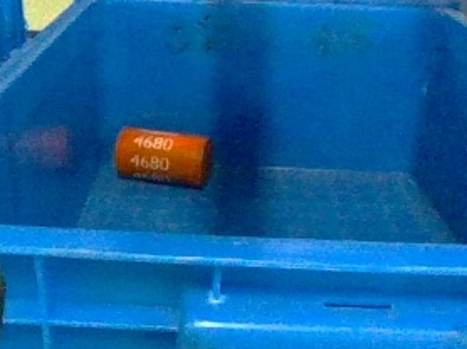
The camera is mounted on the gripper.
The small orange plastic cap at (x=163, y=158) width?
The small orange plastic cap at (x=163, y=158) is approximately 1.9 in in width.

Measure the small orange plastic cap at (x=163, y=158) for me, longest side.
In real life, the small orange plastic cap at (x=163, y=158) is about 3.4 in long.

